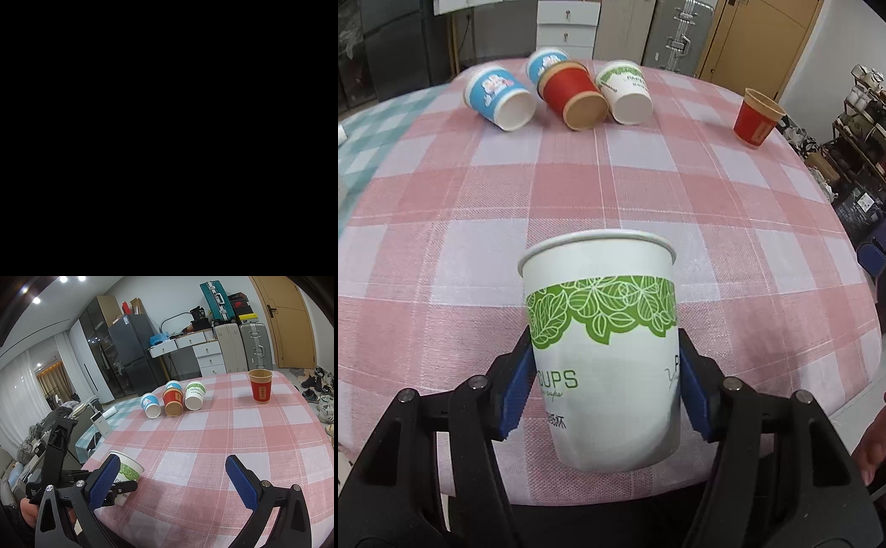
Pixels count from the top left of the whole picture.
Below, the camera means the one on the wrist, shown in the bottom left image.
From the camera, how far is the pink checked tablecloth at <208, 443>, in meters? 0.267 meters
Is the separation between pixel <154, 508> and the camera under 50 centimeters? yes
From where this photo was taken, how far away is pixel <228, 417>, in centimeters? 30.6 centimeters
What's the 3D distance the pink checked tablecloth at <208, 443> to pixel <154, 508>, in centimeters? 17.3 centimeters
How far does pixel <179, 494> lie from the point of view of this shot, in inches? 7.8 inches
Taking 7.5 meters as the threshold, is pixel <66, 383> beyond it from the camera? no
